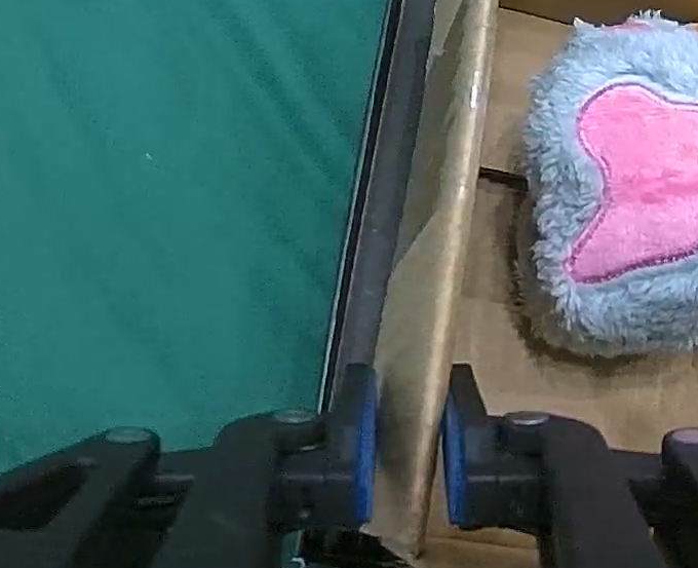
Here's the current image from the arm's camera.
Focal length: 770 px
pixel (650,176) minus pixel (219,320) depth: -7 centimetres
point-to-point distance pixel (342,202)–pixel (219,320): 5 centimetres
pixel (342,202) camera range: 24 centimetres
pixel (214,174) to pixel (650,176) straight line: 14 centimetres
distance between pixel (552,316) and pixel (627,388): 4 centimetres
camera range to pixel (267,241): 24 centimetres
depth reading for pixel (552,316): 18 centimetres
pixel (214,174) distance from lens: 24 centimetres
